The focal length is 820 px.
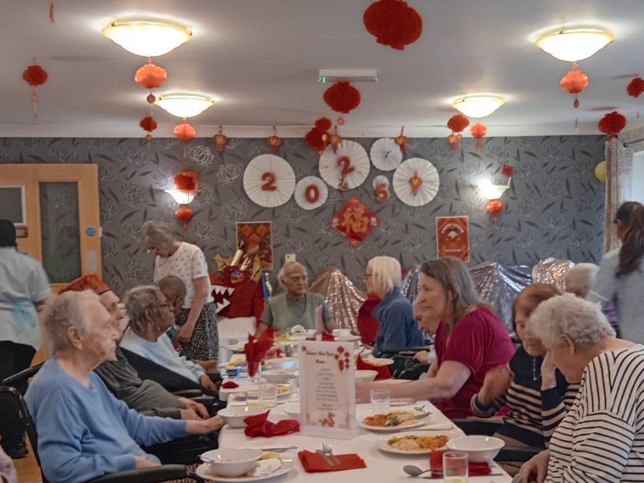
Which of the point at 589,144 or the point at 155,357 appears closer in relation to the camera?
the point at 155,357

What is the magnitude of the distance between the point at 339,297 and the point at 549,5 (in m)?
5.13

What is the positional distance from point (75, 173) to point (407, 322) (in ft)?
16.5

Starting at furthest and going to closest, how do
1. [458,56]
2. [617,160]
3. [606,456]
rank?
[617,160] > [458,56] > [606,456]

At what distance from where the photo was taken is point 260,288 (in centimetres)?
879

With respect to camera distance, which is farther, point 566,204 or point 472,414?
point 566,204

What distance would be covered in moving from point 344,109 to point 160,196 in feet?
14.3

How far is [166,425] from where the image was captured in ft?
11.2

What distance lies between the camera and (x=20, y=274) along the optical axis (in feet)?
19.2

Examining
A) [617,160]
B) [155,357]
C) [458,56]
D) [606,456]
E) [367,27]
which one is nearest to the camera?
[606,456]

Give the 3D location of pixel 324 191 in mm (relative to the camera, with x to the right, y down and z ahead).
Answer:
(40, -565, 9508)

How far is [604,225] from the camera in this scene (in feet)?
31.0

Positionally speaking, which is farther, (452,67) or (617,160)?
(617,160)

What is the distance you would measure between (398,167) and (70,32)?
4977 millimetres

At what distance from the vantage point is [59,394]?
2.73 meters

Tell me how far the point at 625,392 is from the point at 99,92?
6024 mm

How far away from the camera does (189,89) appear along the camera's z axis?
23.8ft

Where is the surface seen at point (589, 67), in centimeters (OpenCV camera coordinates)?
(206, -135, 624)

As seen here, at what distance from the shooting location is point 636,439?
2.14 metres

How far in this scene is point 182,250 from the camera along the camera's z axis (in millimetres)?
6717

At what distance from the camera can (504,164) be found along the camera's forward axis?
31.6 ft

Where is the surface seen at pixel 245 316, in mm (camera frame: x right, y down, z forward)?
(-803, 797, 8890)

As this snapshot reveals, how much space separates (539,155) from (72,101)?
5162 mm
